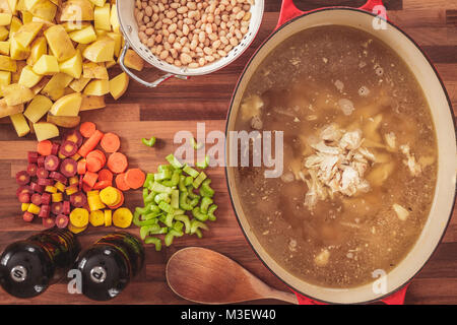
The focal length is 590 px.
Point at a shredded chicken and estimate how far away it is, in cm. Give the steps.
Position in the image: (336, 166)
Edge pixels: (311, 209), (357, 129)
Size in the image = sqrt((357 - 311)^2 + (209 - 129)^2) = 92 px
Physical size ≈ 11.0 cm
Depth = focal length * physical size / size in the image = 590 * 11.0 / 92 = 70.5 cm
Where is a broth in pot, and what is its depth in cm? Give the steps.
Position in the image: (338, 155)
Edge pixels: (334, 25), (344, 285)
Size in the image = sqrt((344 - 334)^2 + (285 - 25)^2) = 260 px
Physical size ≈ 30.9 cm
Depth = focal length * physical size / size in the image = 590 * 30.9 / 260 = 70.1 cm
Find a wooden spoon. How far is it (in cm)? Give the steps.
Position in the image: (215, 279)
Edge pixels: (167, 266), (297, 301)
Size in the image = sqrt((297 - 167)^2 + (301 - 266)^2) = 135 px
Physical size ≈ 16.9 cm
Depth = focal length * physical size / size in the image = 590 * 16.9 / 135 = 73.9 cm
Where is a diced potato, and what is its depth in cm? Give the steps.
Position in the image: (60, 43)
Edge pixels: (51, 27), (68, 58)
Size in the image = sqrt((68 - 51)^2 + (58 - 27)^2) = 35 px
Physical size ≈ 4.2 cm
Depth = focal length * physical size / size in the image = 590 * 4.2 / 35 = 70.8 cm
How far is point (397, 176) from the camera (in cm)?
70.3
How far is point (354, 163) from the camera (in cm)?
69.8
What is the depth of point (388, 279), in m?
0.705
